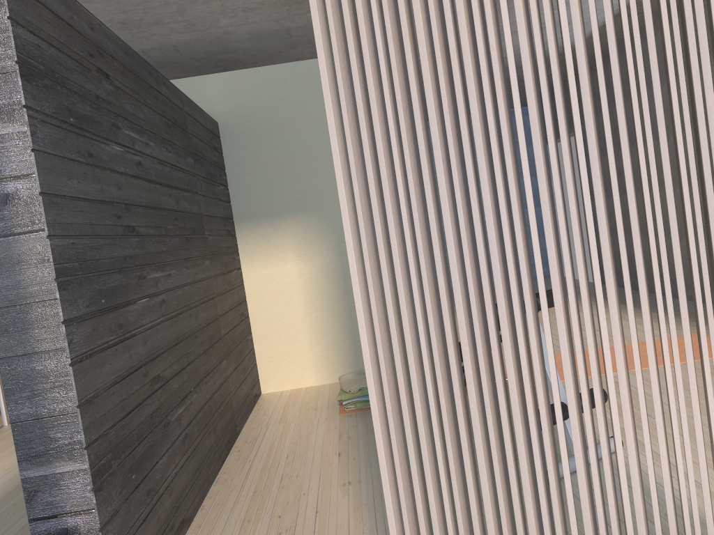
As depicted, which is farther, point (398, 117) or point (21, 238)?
point (21, 238)

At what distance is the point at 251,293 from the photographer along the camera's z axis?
15.9ft

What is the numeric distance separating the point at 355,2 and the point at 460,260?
1.89ft

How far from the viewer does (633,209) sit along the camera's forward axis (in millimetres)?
1298

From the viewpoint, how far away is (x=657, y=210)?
130 cm

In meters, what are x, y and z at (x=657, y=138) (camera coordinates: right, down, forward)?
(3.02, -1.29, 6.21)

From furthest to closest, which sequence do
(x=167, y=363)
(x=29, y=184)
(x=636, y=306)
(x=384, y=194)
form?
(x=636, y=306), (x=167, y=363), (x=29, y=184), (x=384, y=194)

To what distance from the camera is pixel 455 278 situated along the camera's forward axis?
130 centimetres

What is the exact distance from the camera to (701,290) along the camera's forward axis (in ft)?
19.1

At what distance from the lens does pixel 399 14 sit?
4.17 feet

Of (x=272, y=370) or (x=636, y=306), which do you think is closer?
(x=272, y=370)

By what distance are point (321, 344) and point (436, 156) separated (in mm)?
3701

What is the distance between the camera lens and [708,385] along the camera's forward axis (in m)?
1.32

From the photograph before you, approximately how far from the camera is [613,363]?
421 centimetres

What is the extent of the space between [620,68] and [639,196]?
6014 mm

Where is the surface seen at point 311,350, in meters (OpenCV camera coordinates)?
(-0.36, 0.66, 4.87)

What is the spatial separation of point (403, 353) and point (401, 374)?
0.05 meters

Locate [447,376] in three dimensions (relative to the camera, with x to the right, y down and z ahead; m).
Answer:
(0.20, 0.24, 1.34)

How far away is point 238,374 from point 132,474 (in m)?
2.00

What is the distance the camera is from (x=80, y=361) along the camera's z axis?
1879 mm

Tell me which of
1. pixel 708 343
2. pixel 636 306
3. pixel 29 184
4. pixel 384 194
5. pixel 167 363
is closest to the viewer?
pixel 384 194

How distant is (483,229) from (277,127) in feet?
12.1

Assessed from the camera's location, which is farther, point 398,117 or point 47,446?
point 47,446
